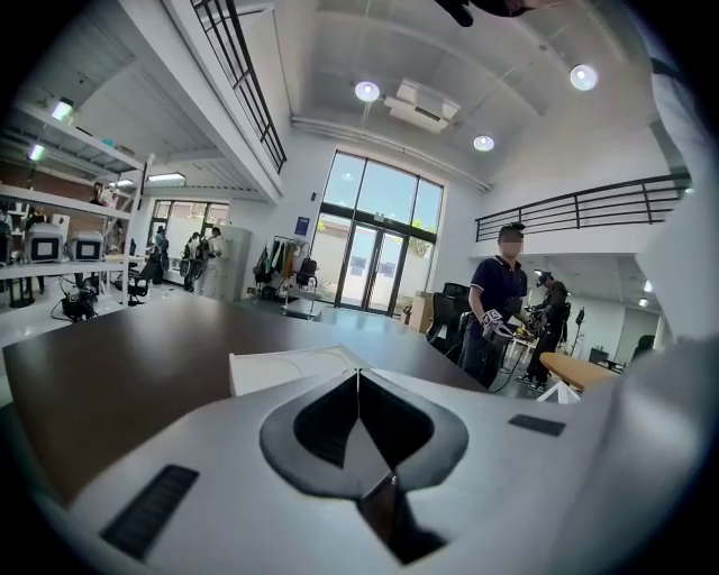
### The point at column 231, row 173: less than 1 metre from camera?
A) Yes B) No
B)

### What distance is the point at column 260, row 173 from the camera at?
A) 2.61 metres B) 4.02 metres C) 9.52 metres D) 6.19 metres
A)

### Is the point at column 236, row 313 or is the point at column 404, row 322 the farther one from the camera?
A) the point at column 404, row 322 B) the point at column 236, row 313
A)

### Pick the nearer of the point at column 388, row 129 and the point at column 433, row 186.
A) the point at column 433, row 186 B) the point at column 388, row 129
B)

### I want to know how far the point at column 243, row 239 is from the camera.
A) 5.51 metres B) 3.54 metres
B)

